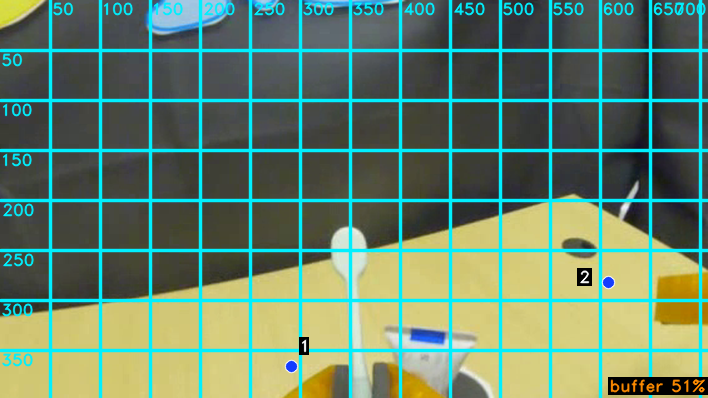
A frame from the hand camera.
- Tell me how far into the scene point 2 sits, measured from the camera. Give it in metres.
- 0.470 m
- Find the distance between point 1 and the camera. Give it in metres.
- 0.374 m
